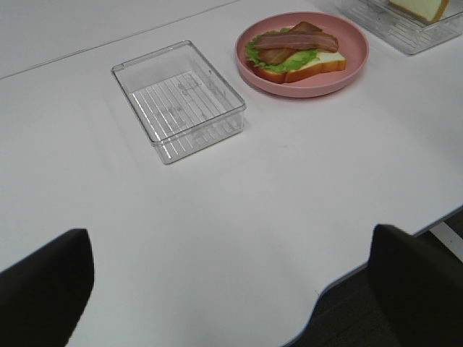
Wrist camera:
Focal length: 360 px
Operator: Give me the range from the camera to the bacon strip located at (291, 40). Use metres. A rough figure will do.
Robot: Looks like 0.57 m.
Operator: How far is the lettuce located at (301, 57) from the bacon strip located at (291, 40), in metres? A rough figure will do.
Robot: Somewhere around 0.04 m.
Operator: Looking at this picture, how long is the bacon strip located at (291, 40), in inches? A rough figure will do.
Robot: Probably 5 in.
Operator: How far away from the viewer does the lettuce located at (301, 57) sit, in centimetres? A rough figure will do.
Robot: Approximately 55 cm.
